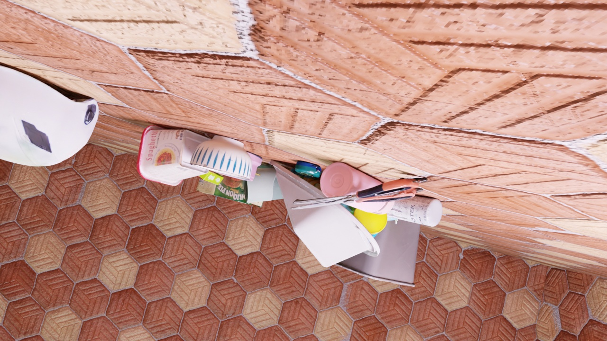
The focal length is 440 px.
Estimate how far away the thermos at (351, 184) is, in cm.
81.9
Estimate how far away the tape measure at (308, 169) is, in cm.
88.0
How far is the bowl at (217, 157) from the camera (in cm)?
82.9
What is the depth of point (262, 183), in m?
1.058
